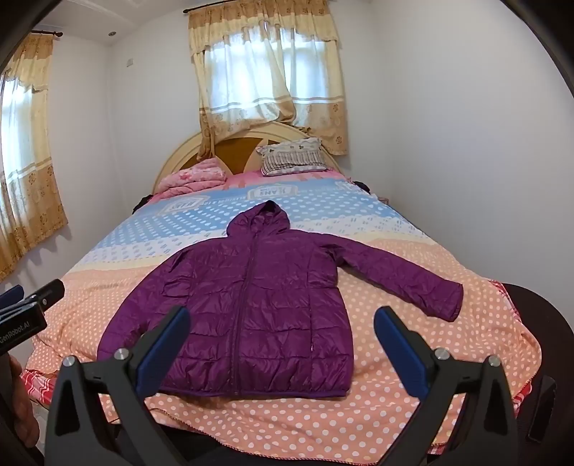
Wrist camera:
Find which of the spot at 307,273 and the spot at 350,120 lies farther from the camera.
Comparing the spot at 350,120 and the spot at 307,273, the more distant object is the spot at 350,120.
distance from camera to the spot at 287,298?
The estimated depth of the spot at 287,298 from the camera is 45.6 cm.
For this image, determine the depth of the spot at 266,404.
The depth of the spot at 266,404 is 28.7 cm.
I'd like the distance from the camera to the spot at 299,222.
The range from the camera to the spot at 299,222 is 86.9 cm.
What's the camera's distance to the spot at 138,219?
In camera coordinates, the spot at 138,219 has a depth of 118.1 cm.
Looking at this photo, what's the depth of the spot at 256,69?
Seen from the camera, the spot at 256,69 lies at a depth of 153.3 cm.
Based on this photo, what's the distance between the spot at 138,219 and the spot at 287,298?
The distance of the spot at 138,219 from the spot at 287,298 is about 119.7 cm.
